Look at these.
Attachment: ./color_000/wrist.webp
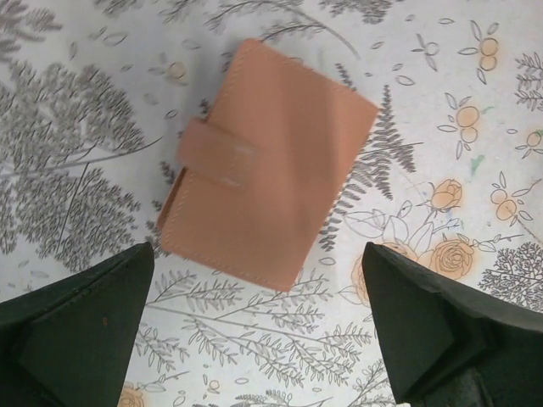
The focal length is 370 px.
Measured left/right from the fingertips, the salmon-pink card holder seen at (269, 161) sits 0.4 cm to the right.
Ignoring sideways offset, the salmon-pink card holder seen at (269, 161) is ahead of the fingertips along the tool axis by 4.6 cm.
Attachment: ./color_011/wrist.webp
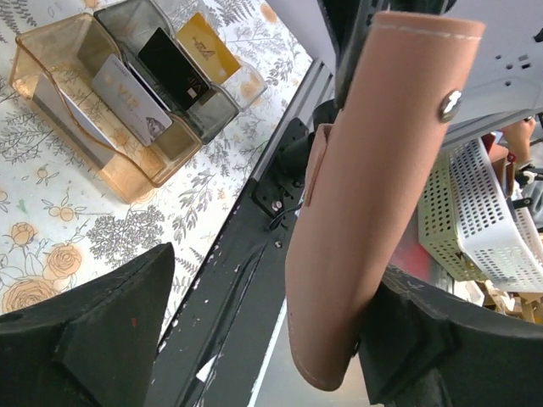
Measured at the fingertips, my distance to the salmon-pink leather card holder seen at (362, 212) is 6.9 cm.
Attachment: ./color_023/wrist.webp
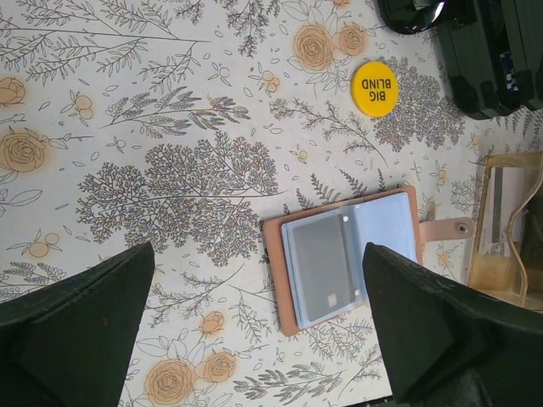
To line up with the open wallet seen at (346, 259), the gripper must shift right.
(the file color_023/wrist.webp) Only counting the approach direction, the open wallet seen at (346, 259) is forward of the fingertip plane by 9.4 cm.
